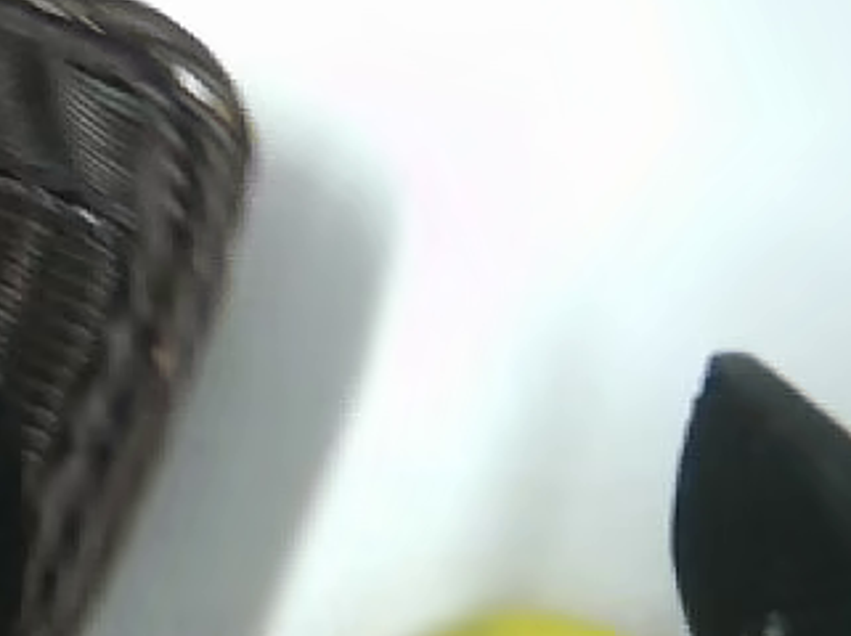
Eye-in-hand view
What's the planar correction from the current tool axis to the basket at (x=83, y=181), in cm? 6.3 to the left; 5.4 down
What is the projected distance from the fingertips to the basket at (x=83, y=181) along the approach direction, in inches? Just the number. 7.6
